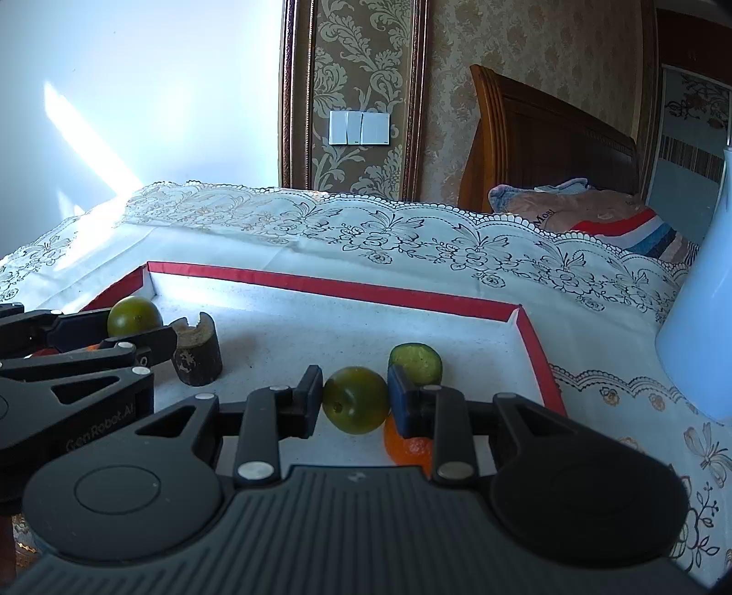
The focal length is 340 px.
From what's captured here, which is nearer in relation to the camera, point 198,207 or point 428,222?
point 428,222

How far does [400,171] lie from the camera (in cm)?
93.8

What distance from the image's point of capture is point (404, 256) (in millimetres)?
368

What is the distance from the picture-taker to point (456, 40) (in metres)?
0.842

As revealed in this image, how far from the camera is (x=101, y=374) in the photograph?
3.38 inches

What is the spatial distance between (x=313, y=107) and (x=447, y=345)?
0.713 m

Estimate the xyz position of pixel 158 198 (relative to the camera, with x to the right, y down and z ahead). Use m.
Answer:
(-0.363, -0.168, 0.541)

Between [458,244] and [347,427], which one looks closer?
[347,427]

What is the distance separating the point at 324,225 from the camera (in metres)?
0.437

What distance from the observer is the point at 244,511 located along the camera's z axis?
0.044 m

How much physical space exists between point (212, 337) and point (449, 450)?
164mm

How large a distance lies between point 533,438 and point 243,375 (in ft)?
0.593

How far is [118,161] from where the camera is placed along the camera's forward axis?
646 mm

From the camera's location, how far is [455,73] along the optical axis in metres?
0.904

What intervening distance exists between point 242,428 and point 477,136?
3.750 ft

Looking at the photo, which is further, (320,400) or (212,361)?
(212,361)

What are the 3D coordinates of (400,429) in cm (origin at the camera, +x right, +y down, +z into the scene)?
(1.4, 4.4, 10.0)
